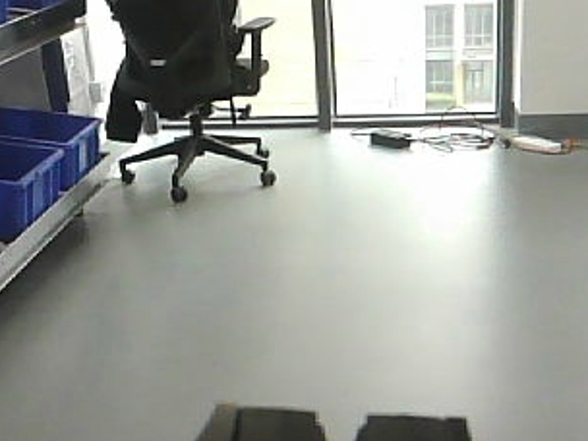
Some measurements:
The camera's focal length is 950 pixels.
Operator: Next: pixel (453, 209) or pixel (291, 378), which is closer to the camera?
Robot: I'd say pixel (291, 378).
Operator: From where the camera is, is pixel (536, 238) the more distant one compared to pixel (583, 352)? Yes or no?
Robot: Yes.
Operator: Estimate depth: pixel (449, 335). A rough figure will do.
Robot: Its depth is about 2.3 m.
Operator: Which is nearer to the camera, would you say: pixel (567, 401) or pixel (107, 360)?
Robot: That would be pixel (567, 401).
Operator: Distance, pixel (567, 401) to pixel (536, 238)? A rough figure will do.
Robot: That's roughly 0.9 m.
